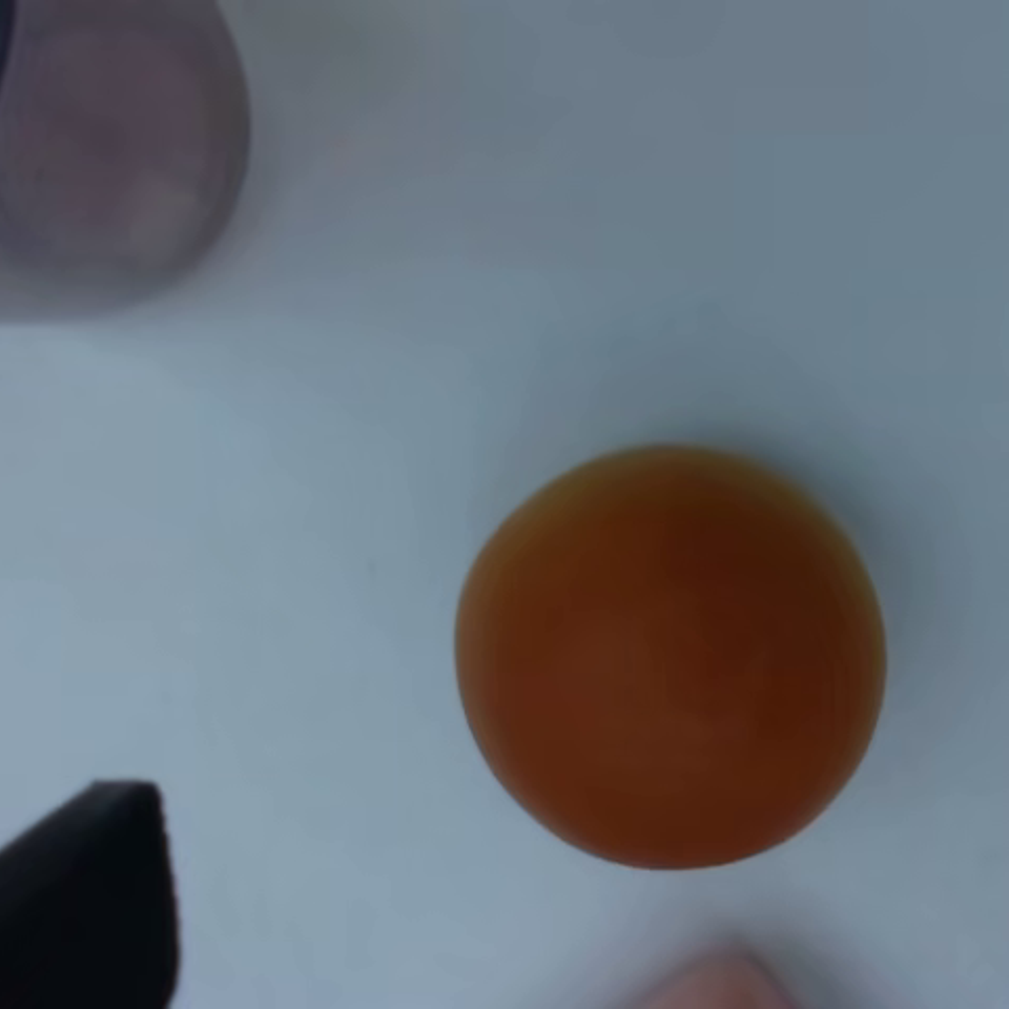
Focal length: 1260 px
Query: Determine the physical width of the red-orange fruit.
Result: 69 millimetres
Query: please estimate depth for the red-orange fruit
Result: 193 millimetres
